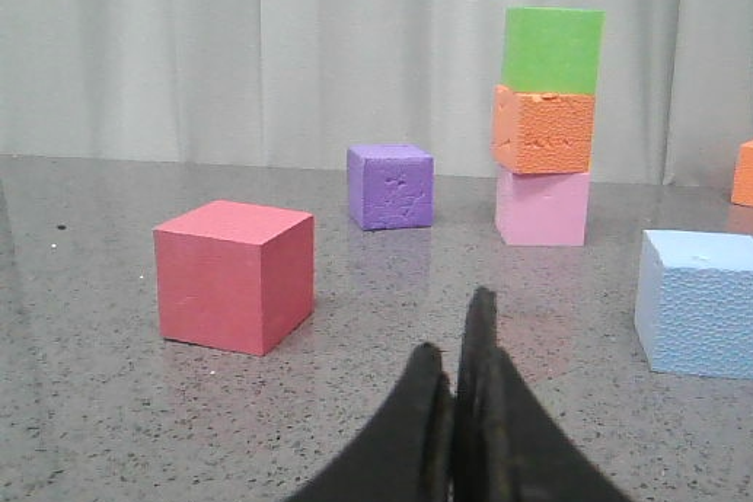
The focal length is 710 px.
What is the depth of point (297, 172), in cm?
77.0
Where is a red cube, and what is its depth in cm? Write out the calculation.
Position in the image: (235, 262)
Edges: (158, 276), (313, 279)
Size in the image = √((313 − 158)² + (279 − 276)²) = 155 px
True size ≈ 8.0 cm
Depth = focal length × true size ÷ size in the image = 710 × 8.0 ÷ 155 = 36.6 cm
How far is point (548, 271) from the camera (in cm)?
50.7
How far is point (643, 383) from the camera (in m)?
0.357
